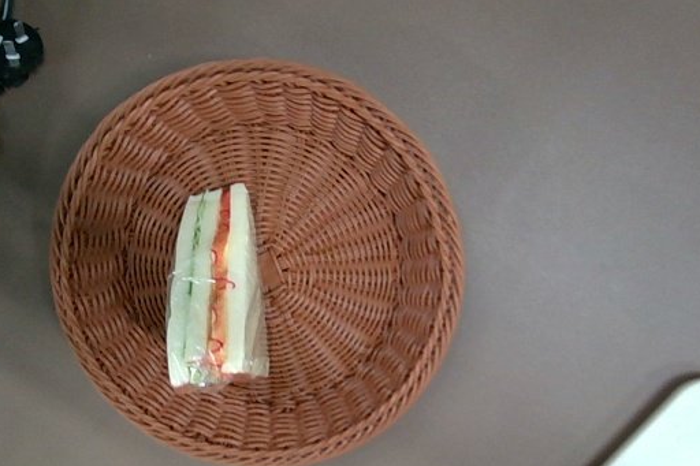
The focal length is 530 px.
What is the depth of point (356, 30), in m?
0.39
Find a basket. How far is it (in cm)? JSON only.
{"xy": [335, 250], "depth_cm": 40.3}
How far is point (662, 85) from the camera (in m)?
0.39
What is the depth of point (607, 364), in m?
0.44
